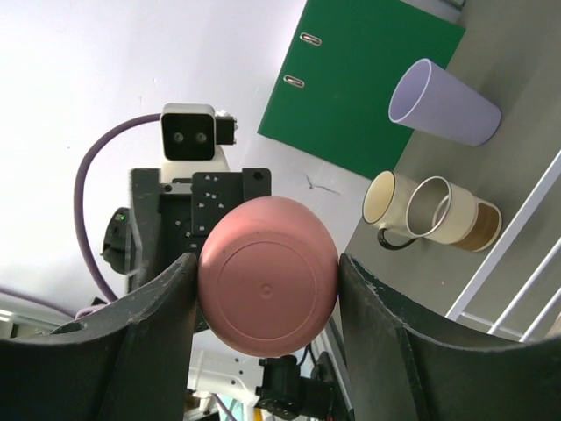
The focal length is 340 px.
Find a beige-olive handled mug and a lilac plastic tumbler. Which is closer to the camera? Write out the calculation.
Beige-olive handled mug: at (444, 214), depth ≈ 37.8 cm
Lilac plastic tumbler: at (433, 103), depth ≈ 42.5 cm
Depths: 37.8 < 42.5
Answer: beige-olive handled mug
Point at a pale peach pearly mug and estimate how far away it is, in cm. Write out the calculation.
Location: (269, 262)
Edges: (268, 196), (268, 356)
Size in pixels = 356 - 196 = 160 px
Actual size ≈ 6.2 cm
Depth = focal length * actual size / size in pixels = 340 * 6.2 / 160 = 13.2 cm
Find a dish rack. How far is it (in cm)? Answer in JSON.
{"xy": [457, 311], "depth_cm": 28.1}
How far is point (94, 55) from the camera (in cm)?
67.4
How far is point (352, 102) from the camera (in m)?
0.656
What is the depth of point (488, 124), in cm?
45.3
